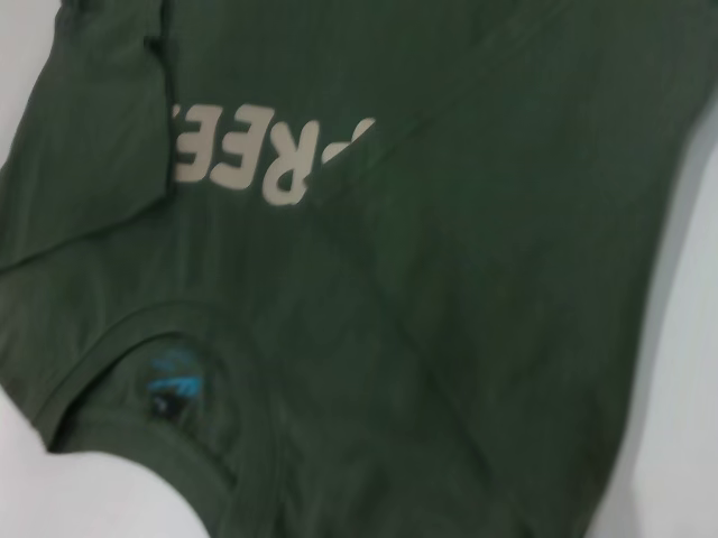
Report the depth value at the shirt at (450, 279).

Roughly 0.33 meters.

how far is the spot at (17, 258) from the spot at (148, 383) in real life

0.18 meters

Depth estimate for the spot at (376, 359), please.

0.33 meters from the camera.

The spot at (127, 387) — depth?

Maybe 0.41 meters.

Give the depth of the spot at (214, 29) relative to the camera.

Roughly 0.47 meters.

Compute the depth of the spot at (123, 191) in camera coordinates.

Approximately 0.46 meters.

